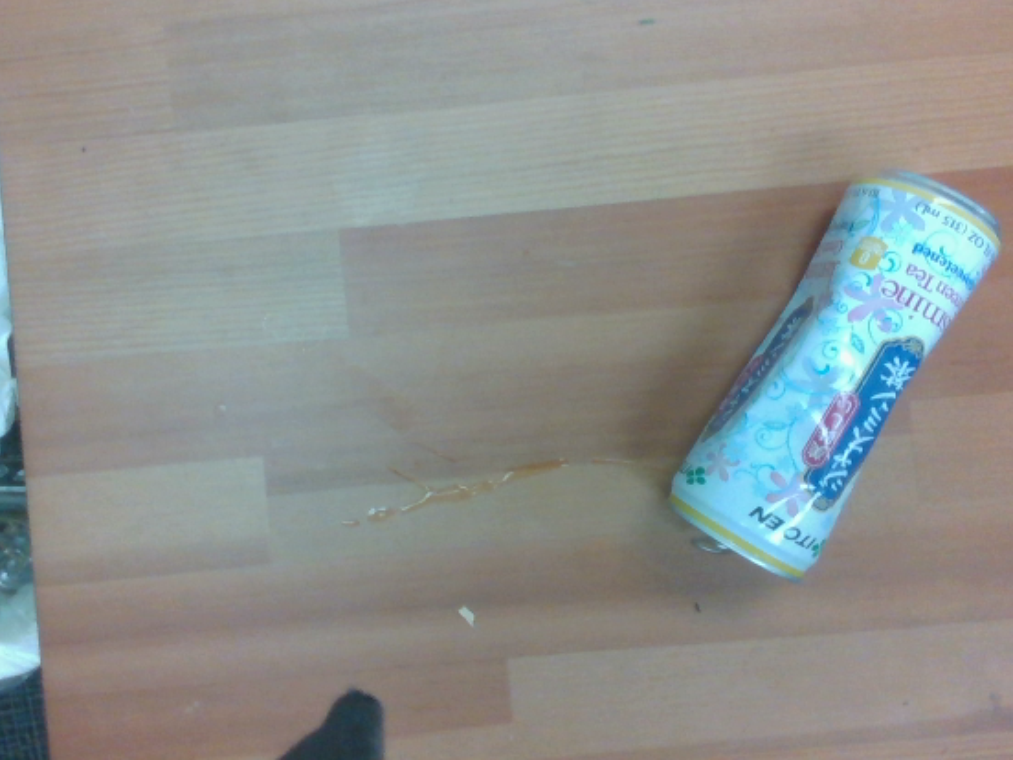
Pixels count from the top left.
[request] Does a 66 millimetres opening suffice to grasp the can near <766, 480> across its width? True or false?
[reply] True
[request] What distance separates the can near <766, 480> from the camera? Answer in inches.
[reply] Approx. 14.6 inches
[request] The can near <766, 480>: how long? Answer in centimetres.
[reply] Approx. 13.9 centimetres
